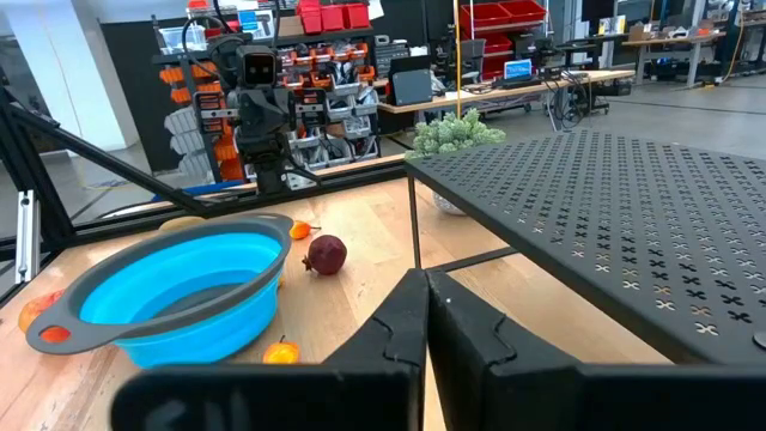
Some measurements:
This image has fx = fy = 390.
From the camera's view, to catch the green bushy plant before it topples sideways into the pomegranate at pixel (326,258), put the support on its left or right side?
left

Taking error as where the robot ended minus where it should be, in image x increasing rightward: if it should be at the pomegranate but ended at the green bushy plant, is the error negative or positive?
positive

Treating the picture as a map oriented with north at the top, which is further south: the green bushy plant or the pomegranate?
the pomegranate

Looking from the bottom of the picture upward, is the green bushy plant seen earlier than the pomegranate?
no

